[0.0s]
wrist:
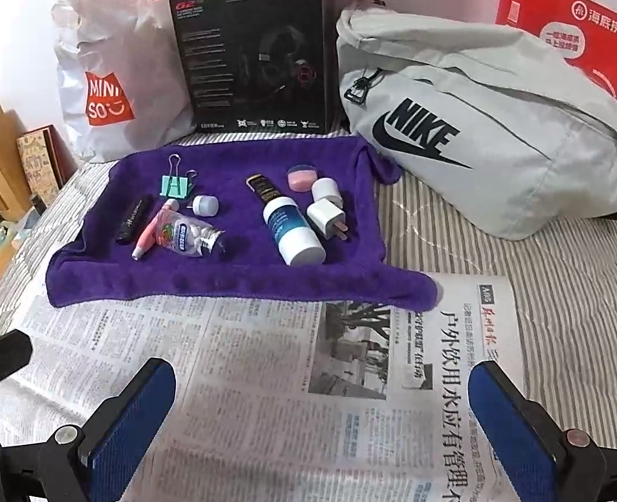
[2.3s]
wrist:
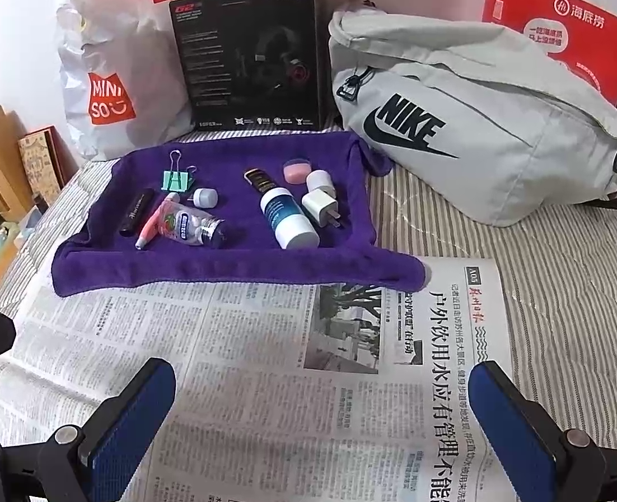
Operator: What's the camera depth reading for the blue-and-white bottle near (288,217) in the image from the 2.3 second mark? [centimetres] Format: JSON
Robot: {"answer_cm": 32.4}
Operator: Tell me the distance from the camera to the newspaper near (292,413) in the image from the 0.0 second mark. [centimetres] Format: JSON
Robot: {"answer_cm": 23.5}
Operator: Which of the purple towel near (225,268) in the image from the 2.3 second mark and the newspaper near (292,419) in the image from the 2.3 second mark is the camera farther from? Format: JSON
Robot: {"answer": "purple towel"}
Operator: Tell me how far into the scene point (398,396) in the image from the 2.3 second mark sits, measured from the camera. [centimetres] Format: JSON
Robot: {"answer_cm": 24.0}
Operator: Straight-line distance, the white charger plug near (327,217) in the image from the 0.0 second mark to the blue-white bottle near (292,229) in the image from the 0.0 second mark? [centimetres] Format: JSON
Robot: {"answer_cm": 4.0}
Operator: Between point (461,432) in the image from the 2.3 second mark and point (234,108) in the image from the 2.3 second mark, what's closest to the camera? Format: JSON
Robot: {"answer": "point (461,432) in the image from the 2.3 second mark"}
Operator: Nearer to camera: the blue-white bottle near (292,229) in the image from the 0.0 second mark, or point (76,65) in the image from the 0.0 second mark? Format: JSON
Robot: {"answer": "blue-white bottle near (292,229) in the image from the 0.0 second mark"}
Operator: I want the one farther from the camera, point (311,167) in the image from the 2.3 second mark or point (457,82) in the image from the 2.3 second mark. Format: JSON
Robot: {"answer": "point (311,167) in the image from the 2.3 second mark"}
